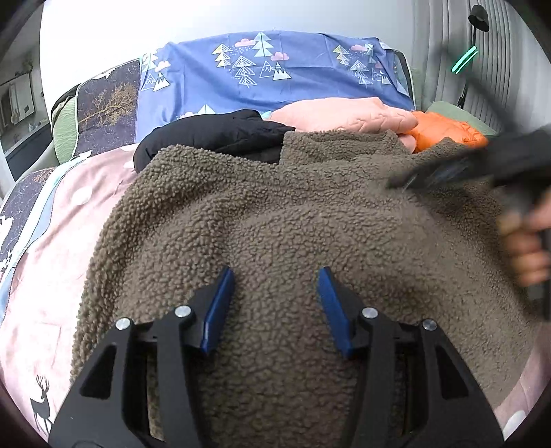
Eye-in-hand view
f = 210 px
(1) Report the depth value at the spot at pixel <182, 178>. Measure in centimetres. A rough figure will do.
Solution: The depth is 16 centimetres.
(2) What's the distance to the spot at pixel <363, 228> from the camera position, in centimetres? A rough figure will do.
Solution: It's roughly 14 centimetres from the lens.
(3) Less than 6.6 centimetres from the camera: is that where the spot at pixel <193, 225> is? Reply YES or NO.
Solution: NO.
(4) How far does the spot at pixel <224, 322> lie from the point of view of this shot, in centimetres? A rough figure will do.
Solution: Around 10 centimetres.
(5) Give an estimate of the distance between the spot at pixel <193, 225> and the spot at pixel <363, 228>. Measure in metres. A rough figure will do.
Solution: Somewhere around 0.12 metres.
